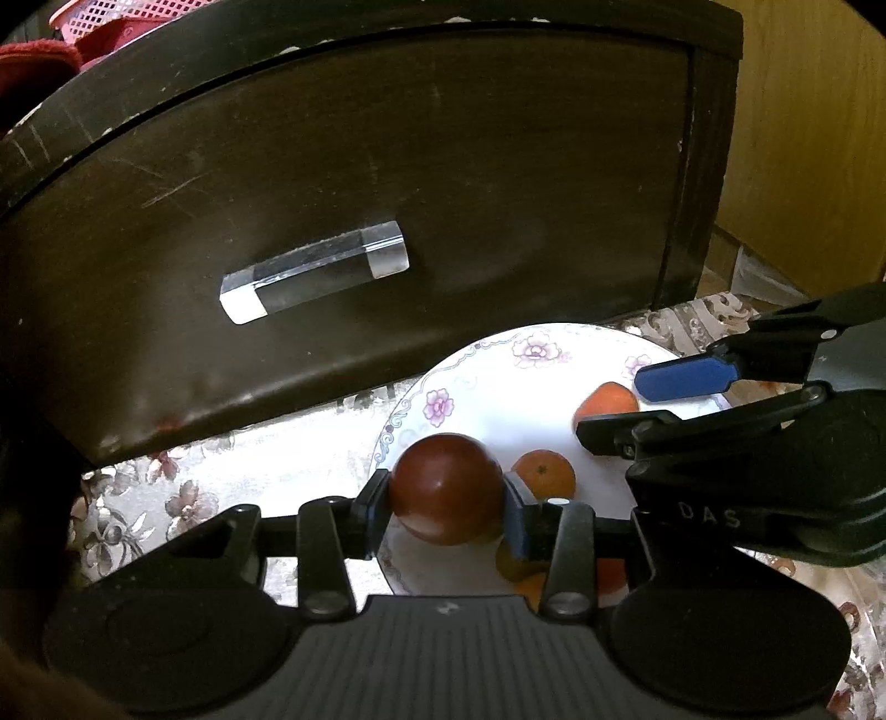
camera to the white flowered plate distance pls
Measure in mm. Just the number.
220
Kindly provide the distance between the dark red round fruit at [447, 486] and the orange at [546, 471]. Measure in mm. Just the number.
63
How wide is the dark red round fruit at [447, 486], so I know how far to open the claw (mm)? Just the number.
37
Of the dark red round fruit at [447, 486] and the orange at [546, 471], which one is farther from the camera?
orange
